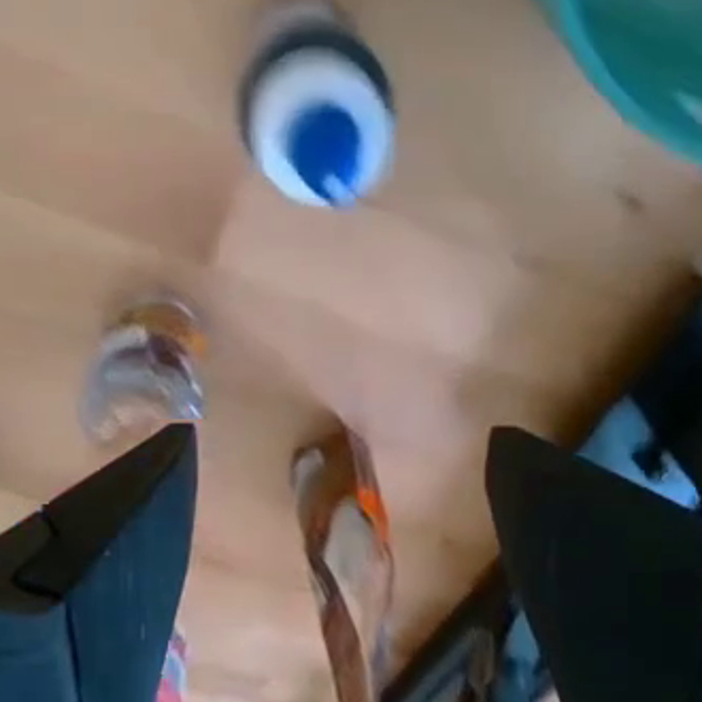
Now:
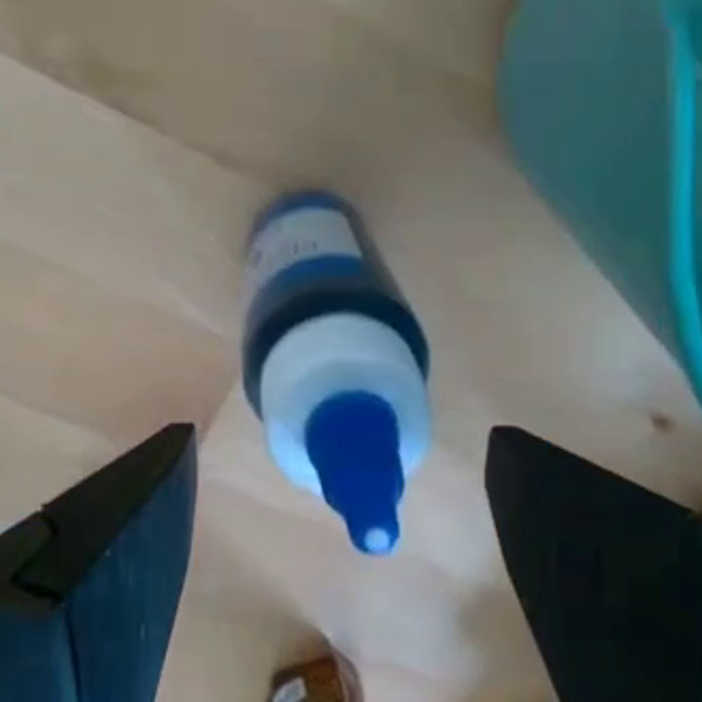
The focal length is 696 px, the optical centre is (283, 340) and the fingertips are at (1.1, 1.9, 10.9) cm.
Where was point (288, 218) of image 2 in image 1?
[279, 9]
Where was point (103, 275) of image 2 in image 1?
[119, 84]
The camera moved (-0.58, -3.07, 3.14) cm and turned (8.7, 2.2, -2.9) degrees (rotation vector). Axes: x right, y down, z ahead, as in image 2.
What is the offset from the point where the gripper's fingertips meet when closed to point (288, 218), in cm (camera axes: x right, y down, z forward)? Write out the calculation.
Same point in image 1: (279, 9)
Lens distortion: small
Corrected for the turn = (279, 9) rotated by (-8.7, -2.2, 2.9) degrees = (266, 130)
Shift in y = 130 − 218 = -88 px
Pixels from centre = 130 − 340 = -210 px
Depth = (focal length × move down − pixels from centre × move ahead) ÷ shift = (696 × (-3.07) − (-210) × 3.14) ÷ (-88) = (-2136.72 − (-659.4)) ÷ (-88) = -1477.32 ÷ (-88) = 16.8 cm
Right of the camera = (x − centre x) × depth ÷ focal length = (288 − 283) × 16.8 ÷ 696 = 0.1 cm
Down from the camera = (y − centre y) × depth ÷ focal length = (218 − 340) × 16.8 ÷ 696 = -2.9 cm
From the fingertips = (right, down, depth) − fingertips = (0.1, -2.9, 16.8) − (1.1, 1.9, 10.9) = (-1.0, -4.8, 5.9) cm
Would the fingertips close on that exact spot? no
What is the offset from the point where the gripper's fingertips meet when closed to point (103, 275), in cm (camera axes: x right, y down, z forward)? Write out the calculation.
Same point in image 1: (119, 84)
Lens distortion: small
Corrected for the turn = (119, 84) rotated by (-8.7, -2.2, 2.9) degrees = (108, 188)
Shift in y = 188 − 275 = -87 px
Pixels from centre = 188 − 340 = -152 px
Depth = (focal length × move down − pixels from centre × move ahead) ÷ shift = (696 × (-3.07) − (-152) × 3.14) ÷ (-87) = (-2136.72 − (-477.28)) ÷ (-87) = -1659.44 ÷ (-87) = 19.1 cm
Right of the camera = (x − centre x) × depth ÷ focal length = (103 − 283) × 19.1 ÷ 696 = -4.9 cm
Down from the camera = (y − centre y) × depth ÷ focal length = (275 − 340) × 19.1 ÷ 696 = -1.8 cm
From the fingertips = (right, down, depth) − fingertips = (-4.9, -1.8, 19.1) − (1.1, 1.9, 10.9) = (-6.0, -3.7, 8.2) cm
Would the fingertips close on that exact spot? no
